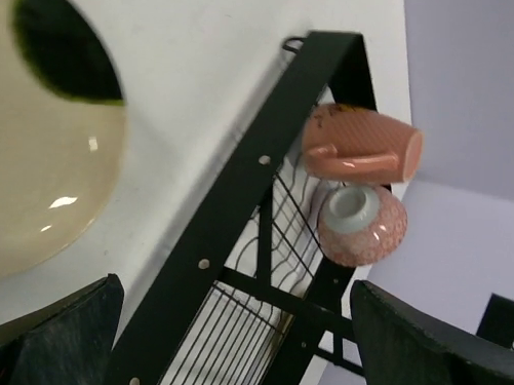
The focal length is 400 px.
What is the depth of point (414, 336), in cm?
9.0
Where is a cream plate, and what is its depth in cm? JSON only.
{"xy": [23, 165], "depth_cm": 21.8}
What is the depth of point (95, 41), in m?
0.214
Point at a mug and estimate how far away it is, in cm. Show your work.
Location: (358, 145)
Edges: (356, 182), (367, 109)
Size in pixels = sqrt((367 - 356)**2 + (182 - 109)**2) = 74 px
True size ~ 7.3 cm
Distance from the camera = focal length * true size / size in pixels = 400 * 7.3 / 74 = 39.5 cm
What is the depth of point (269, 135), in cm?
32.9
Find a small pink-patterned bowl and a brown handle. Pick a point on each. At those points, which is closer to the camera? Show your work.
Small pink-patterned bowl: pixel (362, 220), depth ~ 47.1 cm
Brown handle: pixel (324, 163), depth ~ 37.1 cm
Comparison: 37.1 < 47.1
Answer: brown handle
